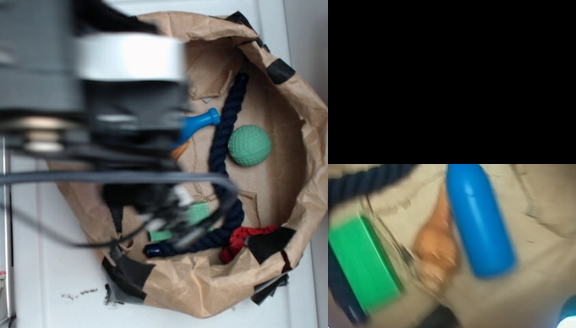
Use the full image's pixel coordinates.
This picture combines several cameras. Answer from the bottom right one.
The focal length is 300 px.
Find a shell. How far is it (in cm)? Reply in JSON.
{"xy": [438, 241], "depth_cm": 20.1}
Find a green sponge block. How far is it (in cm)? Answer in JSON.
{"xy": [365, 264], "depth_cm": 20.4}
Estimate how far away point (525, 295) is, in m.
0.218
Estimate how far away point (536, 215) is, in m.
0.223
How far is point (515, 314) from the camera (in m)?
0.216
